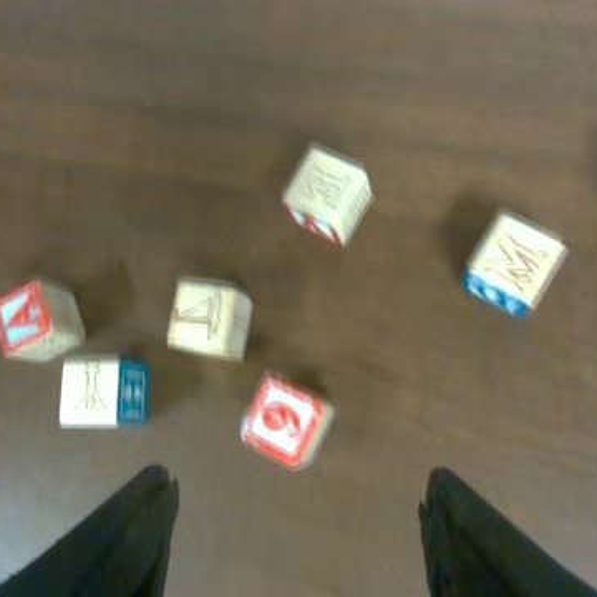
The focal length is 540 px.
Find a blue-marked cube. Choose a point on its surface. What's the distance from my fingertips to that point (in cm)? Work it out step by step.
Where the fingertips would meet: at (294, 494), depth ~ 9.5 cm
Blue-marked cube: at (103, 380), depth ~ 25.4 cm
Forward = object depth - fingertip depth = 25.4 - 9.5 = 15.9 cm
Right of the fingertips ~ -9.0 cm
Down from the fingertips ~ 0.5 cm
Distance = sqrt(forward**2 + right**2 + down**2) = sqrt(15.9**2 + (-9.0)**2 + 0.5**2) = 18.3 cm
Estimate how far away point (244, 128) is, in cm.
30.3
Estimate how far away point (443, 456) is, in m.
0.244
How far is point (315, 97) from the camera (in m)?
0.297
